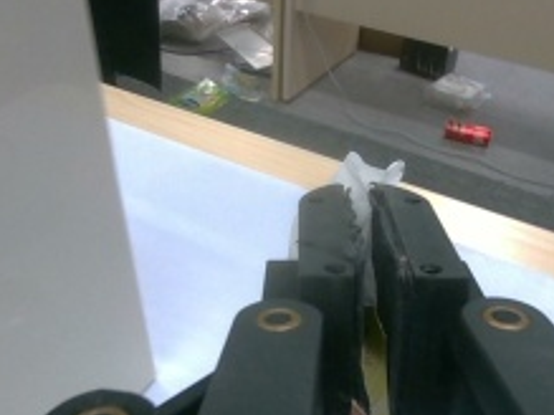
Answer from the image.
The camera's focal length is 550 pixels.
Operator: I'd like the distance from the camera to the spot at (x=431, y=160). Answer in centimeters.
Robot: approx. 161.1 cm
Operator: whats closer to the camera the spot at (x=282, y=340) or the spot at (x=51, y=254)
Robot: the spot at (x=282, y=340)
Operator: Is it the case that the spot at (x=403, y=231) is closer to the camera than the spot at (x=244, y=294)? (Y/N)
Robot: Y
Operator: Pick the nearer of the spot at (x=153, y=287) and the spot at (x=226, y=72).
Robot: the spot at (x=153, y=287)
